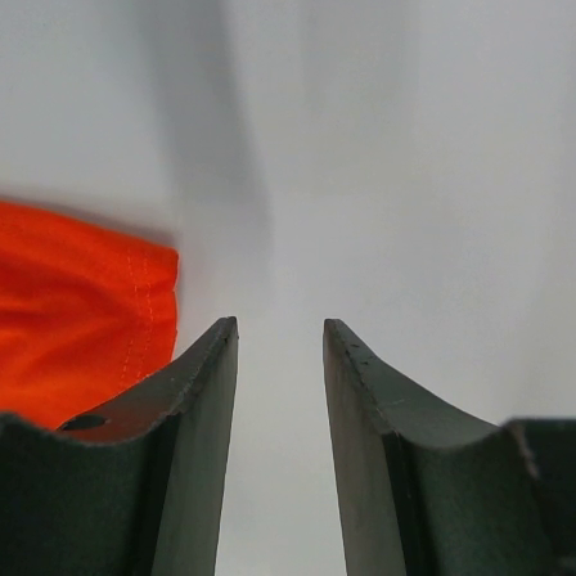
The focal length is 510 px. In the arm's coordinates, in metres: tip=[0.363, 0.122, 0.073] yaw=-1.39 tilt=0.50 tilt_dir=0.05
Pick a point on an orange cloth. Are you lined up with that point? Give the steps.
Orange cloth: pixel (4, 306)
Going straight down, the gripper lands at: (271, 259)
Gap right in the image ~ -0.099 m
Gap up in the image ~ -0.010 m
Image right, in the arm's axes = (cos(yaw), sin(yaw)) = (cos(-1.39), sin(-1.39)) = (0.180, -0.984)
Image up, in the arm's axes = (-sin(yaw), cos(yaw)) = (0.984, 0.180)
Move = gap right * image right + gap up * image up = -0.099 * (0.180, -0.984) + (-0.010) * (0.984, 0.180) = (-0.028, 0.096) m
New position = tip + move = (0.363, 0.122) + (-0.028, 0.096) = (0.335, 0.218) m
Length of the move = sqrt((-0.028)**2 + 0.096**2) = 0.100 m
Lined up (within 0.02 m)? 0.100 >= 0.02, so no
